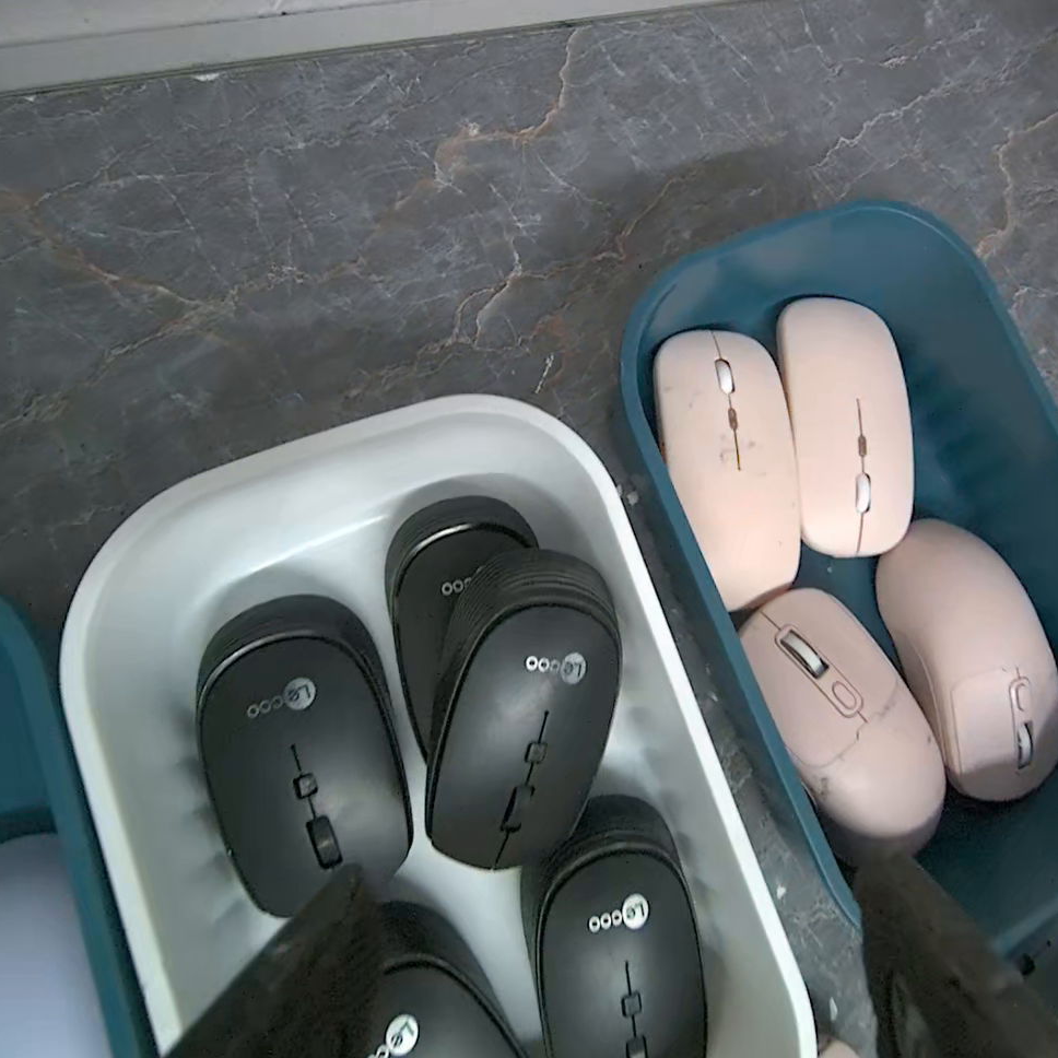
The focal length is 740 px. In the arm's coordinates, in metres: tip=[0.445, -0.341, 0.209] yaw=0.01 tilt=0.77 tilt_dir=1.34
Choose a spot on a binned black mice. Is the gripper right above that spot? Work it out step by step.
Binned black mice: pixel (462, 531)
Where the gripper would land: (520, 798)
Error right in the image ~ -0.022 m
Error up in the image ~ 0.082 m
Image right, in the arm's axes = (cos(yaw), sin(yaw)) = (cos(0.01), sin(0.01)) = (1.000, 0.010)
Image up, in the arm's axes = (-sin(yaw), cos(yaw)) = (-0.010, 1.000)
Move = error right * image right + error up * image up = -0.022 * (1.000, 0.010) + 0.082 * (-0.010, 1.000) = (-0.023, 0.082) m
Goal = tip + move = (0.445, -0.341) + (-0.023, 0.082) = (0.422, -0.259) m
Distance to move = sqrt((-0.023)**2 + 0.082**2) = 0.085 m
Lined up (within 0.02 m)? 0.085 >= 0.02, so no
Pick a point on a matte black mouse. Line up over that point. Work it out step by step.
Matte black mouse: pixel (528, 672)
Where the gripper would land: (520, 798)
Error right in the image ~ -0.001 m
Error up in the image ~ 0.035 m
Image right, in the arm's axes = (cos(yaw), sin(yaw)) = (cos(0.01), sin(0.01)) = (1.000, 0.010)
Image up, in the arm's axes = (-sin(yaw), cos(yaw)) = (-0.010, 1.000)
Move = error right * image right + error up * image up = -0.001 * (1.000, 0.010) + 0.035 * (-0.010, 1.000) = (-0.001, 0.035) m
Goal = tip + move = (0.445, -0.341) + (-0.001, 0.035) = (0.444, -0.306) m
Distance to move = sqrt((-0.001)**2 + 0.035**2) = 0.035 m
Lined up to begin with (within 0.02 m)? 0.035 >= 0.02, so no
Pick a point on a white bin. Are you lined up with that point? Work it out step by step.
White bin: pixel (287, 521)
Where the gripper would land: (520, 798)
Error right in the image ~ -0.080 m
Error up in the image ~ 0.083 m
Image right, in the arm's axes = (cos(yaw), sin(yaw)) = (cos(0.01), sin(0.01)) = (1.000, 0.010)
Image up, in the arm's axes = (-sin(yaw), cos(yaw)) = (-0.010, 1.000)
Move = error right * image right + error up * image up = -0.080 * (1.000, 0.010) + 0.083 * (-0.010, 1.000) = (-0.081, 0.082) m
Goal = tip + move = (0.445, -0.341) + (-0.081, 0.082) = (0.364, -0.259) m
Distance to move = sqrt((-0.081)**2 + 0.082**2) = 0.115 m
Lined up (within 0.02 m)? 0.115 >= 0.02, so no
